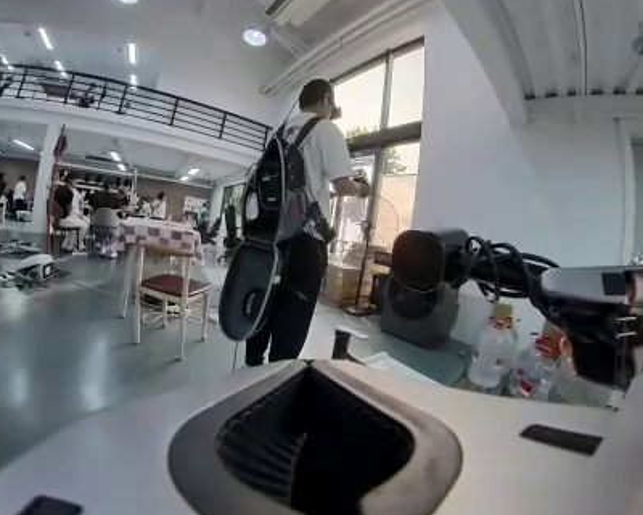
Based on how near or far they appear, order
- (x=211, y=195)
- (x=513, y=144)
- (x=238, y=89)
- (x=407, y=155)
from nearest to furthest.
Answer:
(x=513, y=144) → (x=407, y=155) → (x=238, y=89) → (x=211, y=195)

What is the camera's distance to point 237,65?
5024 millimetres

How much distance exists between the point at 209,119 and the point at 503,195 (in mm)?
6296

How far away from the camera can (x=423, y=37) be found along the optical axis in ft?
10.100

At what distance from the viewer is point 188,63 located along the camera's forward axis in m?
4.342

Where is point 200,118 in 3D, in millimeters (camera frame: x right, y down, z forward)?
(-2932, -3345, 4919)

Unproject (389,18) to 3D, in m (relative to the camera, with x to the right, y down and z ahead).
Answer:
(1.196, -3.966, 2.912)

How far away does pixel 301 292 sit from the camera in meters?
1.043

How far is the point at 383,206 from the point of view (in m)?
3.794

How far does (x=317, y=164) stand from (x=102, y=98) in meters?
6.203

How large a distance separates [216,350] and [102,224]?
286.1 cm

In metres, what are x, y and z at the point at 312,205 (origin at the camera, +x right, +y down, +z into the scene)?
(-0.037, -0.222, 1.012)

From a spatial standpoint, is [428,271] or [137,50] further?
[137,50]

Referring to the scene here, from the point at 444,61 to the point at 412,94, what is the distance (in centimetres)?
80.6

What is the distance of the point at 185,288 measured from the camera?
127.5 centimetres

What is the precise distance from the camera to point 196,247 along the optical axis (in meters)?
1.769

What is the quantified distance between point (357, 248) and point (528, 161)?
7.599 ft

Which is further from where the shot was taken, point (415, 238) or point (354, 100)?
point (354, 100)

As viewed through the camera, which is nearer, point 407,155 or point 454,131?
point 454,131

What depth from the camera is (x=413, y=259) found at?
0.808 feet

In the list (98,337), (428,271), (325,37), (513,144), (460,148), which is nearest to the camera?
(428,271)

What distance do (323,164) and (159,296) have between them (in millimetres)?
1202

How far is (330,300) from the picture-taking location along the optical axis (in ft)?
10.719
